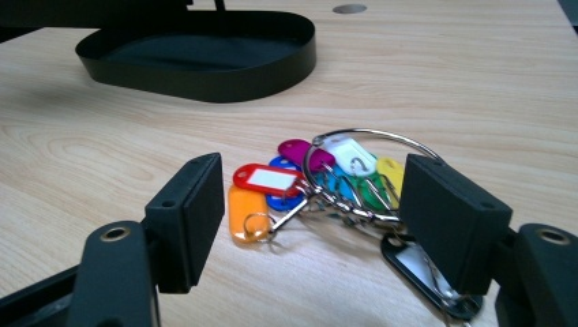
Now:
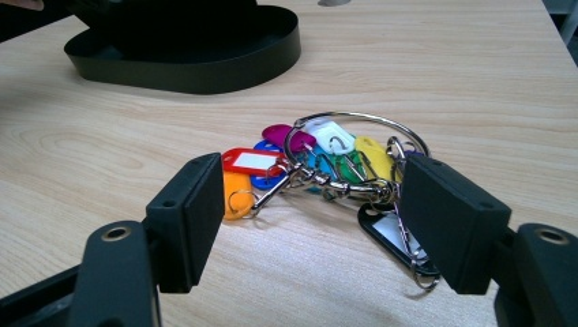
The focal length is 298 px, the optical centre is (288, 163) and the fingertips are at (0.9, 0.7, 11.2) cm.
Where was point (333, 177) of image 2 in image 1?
[356, 204]
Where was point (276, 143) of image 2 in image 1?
[293, 161]
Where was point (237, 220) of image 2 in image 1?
[252, 243]
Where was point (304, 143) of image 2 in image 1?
[323, 163]
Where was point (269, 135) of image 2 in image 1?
[285, 151]
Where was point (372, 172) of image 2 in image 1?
[397, 199]
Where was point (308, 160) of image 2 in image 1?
[328, 181]
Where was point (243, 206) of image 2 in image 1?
[259, 229]
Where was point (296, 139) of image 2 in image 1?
[315, 158]
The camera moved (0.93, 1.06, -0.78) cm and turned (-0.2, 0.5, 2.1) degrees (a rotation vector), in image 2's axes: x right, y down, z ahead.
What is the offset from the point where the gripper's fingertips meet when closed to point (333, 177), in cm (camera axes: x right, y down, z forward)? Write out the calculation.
Match in image 1: (356, 204)
Lens distortion: small
Corrected for the turn = (356, 204) rotated by (0.2, -0.5, -2.1) degrees = (355, 200)
Disparity in y = 200 - 177 = 23 px
Pixels from centre = 200 - 163 = 37 px
Depth = (focal length * move down - pixels from centre * move ahead) / disparity = (298 * 1.06 - 37 * (-0.78)) / 23 = (315.88 - (-28.86)) / 23 = 344.74 / 23 = 15.0 cm
Right of the camera = (x - centre x) * depth / focal length = (333 - 288) * 15.0 / 298 = 2.3 cm
Down from the camera = (y - centre y) * depth / focal length = (177 - 163) * 15.0 / 298 = 0.7 cm
Offset = (right, down, depth) - fingertips = (2.3, 0.7, 15.0) - (0.9, 0.7, 11.2) = (1.4, 0.0, 3.8) cm
Between the fingers? no
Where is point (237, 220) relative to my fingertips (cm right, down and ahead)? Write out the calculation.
Match in image 1: (252, 243)
Lens distortion: small
Corrected for the turn = (252, 243) rotated by (0.2, -0.5, -2.1) degrees = (252, 243)
Disparity in y = 243 - 220 = 23 px
Pixels from centre = 243 - 163 = 80 px
Depth = (focal length * move down - pixels from centre * move ahead) / disparity = (298 * 1.06 - 80 * (-0.78)) / 23 = (315.88 - (-62.4)) / 23 = 378.28 / 23 = 16.4 cm
Right of the camera = (x - centre x) * depth / focal length = (237 - 288) * 16.4 / 298 = -2.8 cm
Down from the camera = (y - centre y) * depth / focal length = (220 - 163) * 16.4 / 298 = 3.1 cm
Offset = (right, down, depth) - fingertips = (-2.8, 3.1, 16.4) - (0.9, 0.7, 11.2) = (-3.7, 2.4, 5.2) cm
Between the fingers? no
